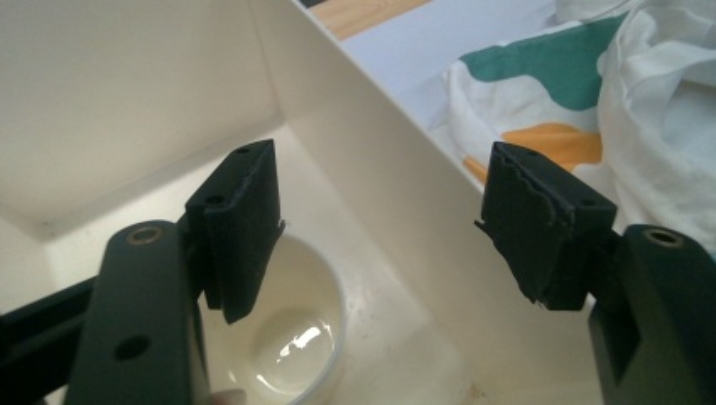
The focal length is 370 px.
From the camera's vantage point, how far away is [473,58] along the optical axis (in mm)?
290

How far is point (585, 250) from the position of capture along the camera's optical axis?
76 millimetres

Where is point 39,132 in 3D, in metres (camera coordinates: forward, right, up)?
(0.236, -0.207, 0.046)

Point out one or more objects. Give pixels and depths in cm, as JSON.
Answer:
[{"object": "small white bowl", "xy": [296, 324], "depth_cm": 23.5}]

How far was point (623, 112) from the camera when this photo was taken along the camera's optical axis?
0.237 m

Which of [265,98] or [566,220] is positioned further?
[265,98]

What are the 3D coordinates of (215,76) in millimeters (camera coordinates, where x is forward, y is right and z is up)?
(278, -109, 96)

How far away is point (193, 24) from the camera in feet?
0.807

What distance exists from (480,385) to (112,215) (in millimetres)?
290

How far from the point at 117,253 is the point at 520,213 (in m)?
0.088

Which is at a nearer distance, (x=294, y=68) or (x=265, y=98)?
(x=294, y=68)

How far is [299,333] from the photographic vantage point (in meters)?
0.233

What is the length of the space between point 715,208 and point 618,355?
0.625ft

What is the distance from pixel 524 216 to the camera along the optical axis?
0.290 feet

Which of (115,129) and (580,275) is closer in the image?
(580,275)

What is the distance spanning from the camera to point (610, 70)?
0.263 metres

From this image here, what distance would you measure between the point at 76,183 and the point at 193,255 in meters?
0.262

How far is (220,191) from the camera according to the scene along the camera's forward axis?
0.271ft
